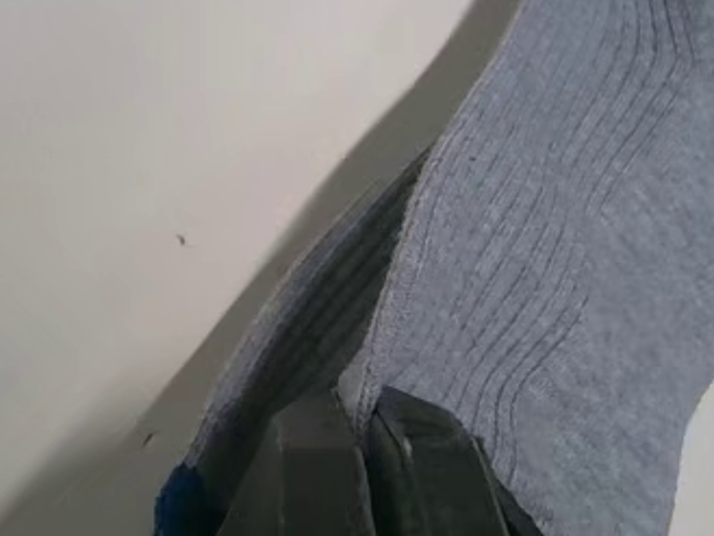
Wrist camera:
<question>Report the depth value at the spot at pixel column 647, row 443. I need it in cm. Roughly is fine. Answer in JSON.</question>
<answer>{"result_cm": 13}</answer>
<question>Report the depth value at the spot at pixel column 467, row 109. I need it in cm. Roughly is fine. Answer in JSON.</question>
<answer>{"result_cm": 13}</answer>
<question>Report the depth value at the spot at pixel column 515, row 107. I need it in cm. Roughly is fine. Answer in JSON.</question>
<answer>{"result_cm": 13}</answer>
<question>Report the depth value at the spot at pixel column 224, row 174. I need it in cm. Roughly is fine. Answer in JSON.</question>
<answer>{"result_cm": 14}</answer>
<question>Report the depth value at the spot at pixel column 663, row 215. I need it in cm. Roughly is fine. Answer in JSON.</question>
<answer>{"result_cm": 15}</answer>
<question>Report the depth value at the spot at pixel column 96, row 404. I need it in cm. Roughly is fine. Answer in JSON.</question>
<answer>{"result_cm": 12}</answer>
